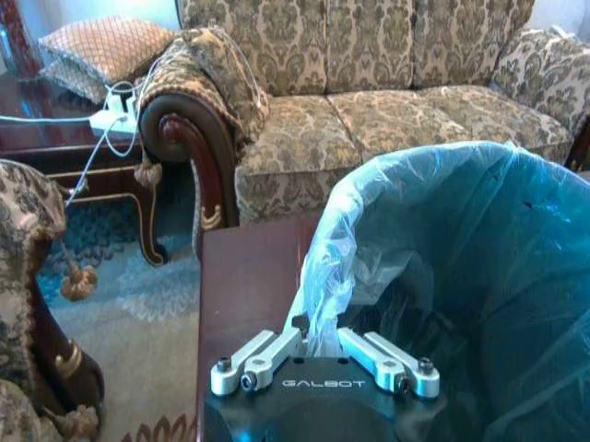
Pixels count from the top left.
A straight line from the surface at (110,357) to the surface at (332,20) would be 155 cm long.
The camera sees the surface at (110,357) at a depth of 115 cm.
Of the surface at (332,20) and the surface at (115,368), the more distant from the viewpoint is the surface at (332,20).
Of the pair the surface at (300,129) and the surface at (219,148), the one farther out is the surface at (300,129).
